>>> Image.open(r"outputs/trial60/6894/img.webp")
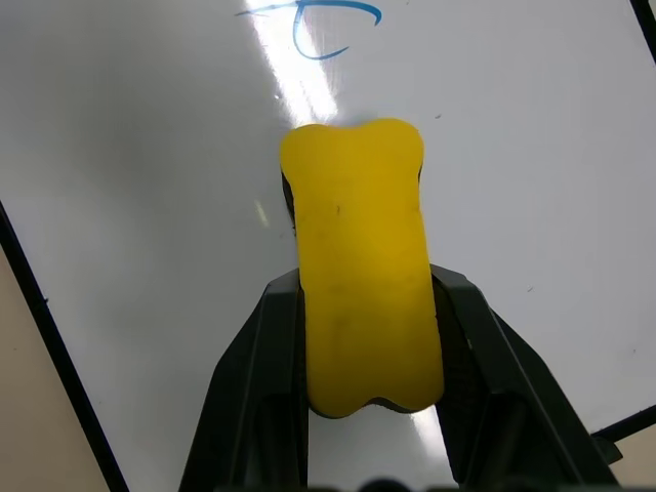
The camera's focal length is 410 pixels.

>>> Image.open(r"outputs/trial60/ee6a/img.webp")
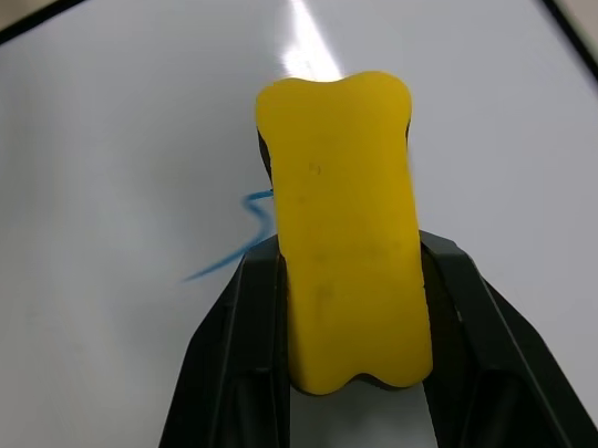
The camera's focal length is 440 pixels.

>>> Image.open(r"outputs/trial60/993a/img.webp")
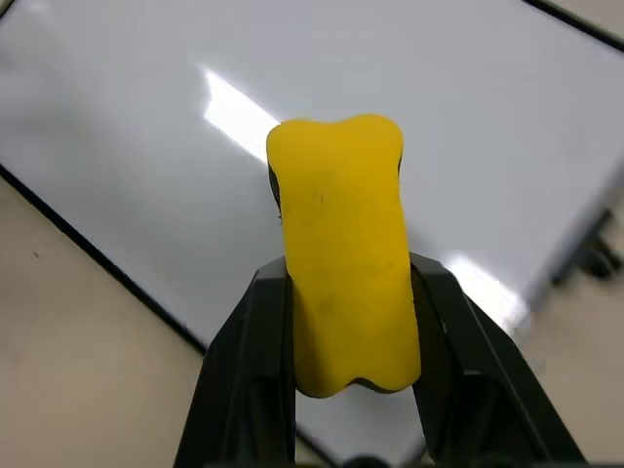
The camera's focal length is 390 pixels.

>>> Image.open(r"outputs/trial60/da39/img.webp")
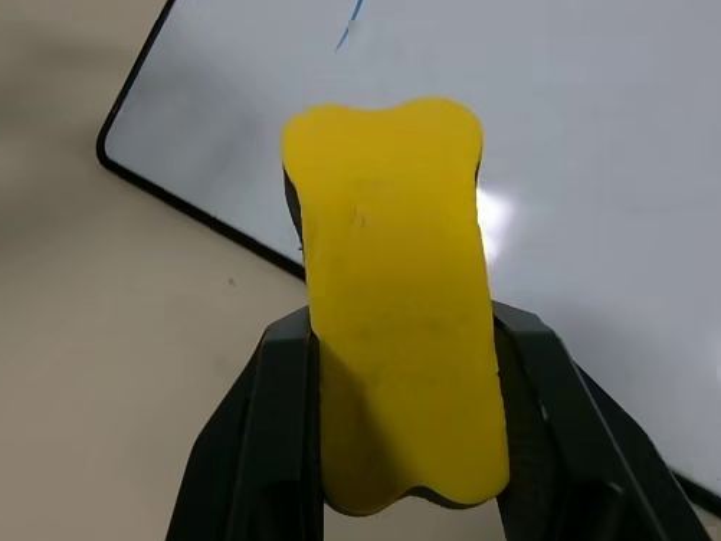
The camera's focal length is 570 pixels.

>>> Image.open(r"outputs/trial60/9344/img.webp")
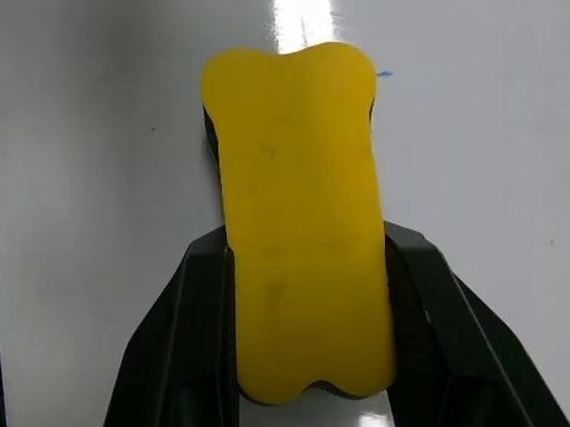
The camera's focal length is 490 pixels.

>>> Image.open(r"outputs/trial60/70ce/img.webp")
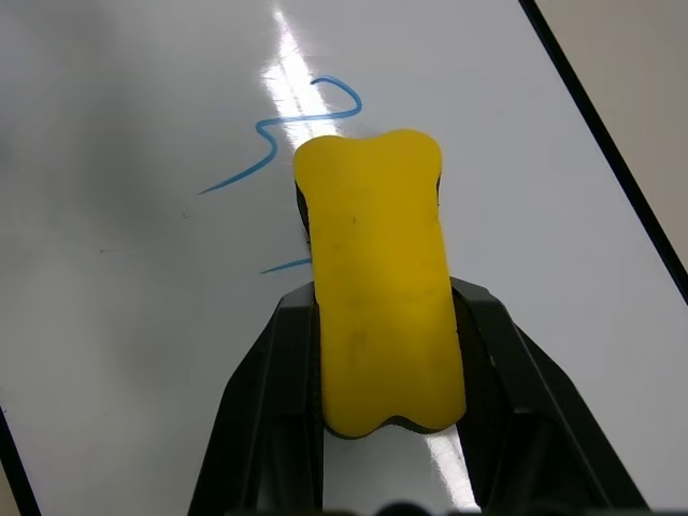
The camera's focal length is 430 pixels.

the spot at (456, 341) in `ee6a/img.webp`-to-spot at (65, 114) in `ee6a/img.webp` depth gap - 6.4cm
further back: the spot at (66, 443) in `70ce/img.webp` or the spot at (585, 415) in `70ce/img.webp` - the spot at (66, 443) in `70ce/img.webp`
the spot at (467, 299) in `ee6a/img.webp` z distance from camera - 6.9cm
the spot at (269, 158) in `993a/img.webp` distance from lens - 9.5cm
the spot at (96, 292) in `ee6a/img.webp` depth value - 12.4cm
